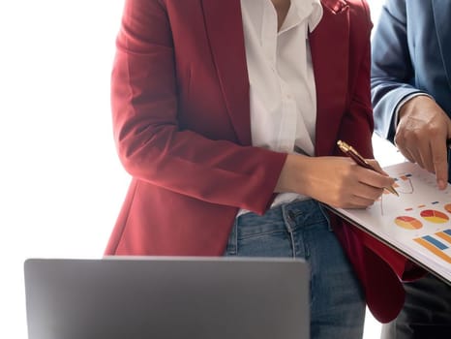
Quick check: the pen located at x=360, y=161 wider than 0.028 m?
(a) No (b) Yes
a
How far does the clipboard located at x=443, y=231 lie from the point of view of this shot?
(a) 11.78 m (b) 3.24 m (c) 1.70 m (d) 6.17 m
c
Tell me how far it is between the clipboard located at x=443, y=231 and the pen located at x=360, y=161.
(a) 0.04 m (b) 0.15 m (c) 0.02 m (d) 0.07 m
b
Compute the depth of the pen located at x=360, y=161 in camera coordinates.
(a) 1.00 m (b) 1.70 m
b
